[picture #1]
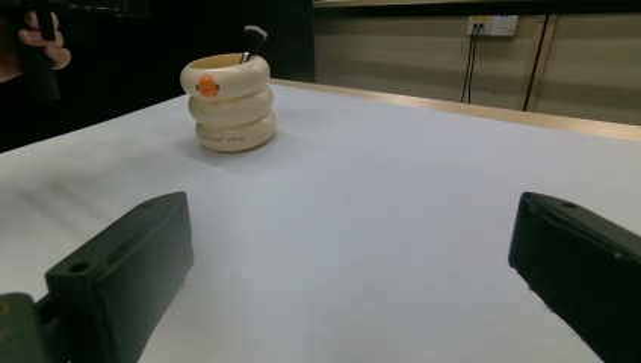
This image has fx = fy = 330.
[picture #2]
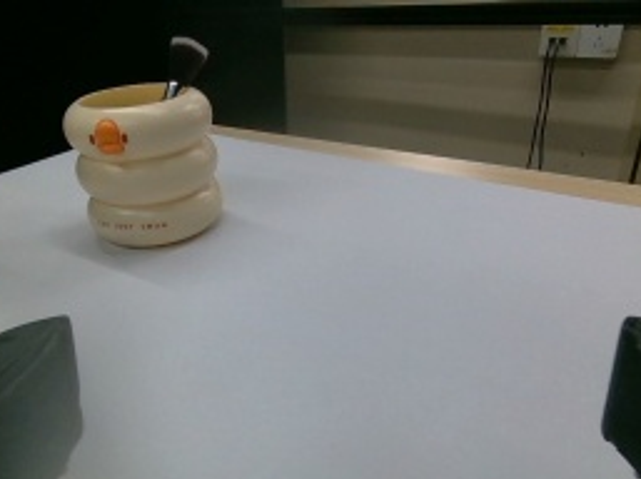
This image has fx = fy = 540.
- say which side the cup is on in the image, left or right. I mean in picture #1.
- left
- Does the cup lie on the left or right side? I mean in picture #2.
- left
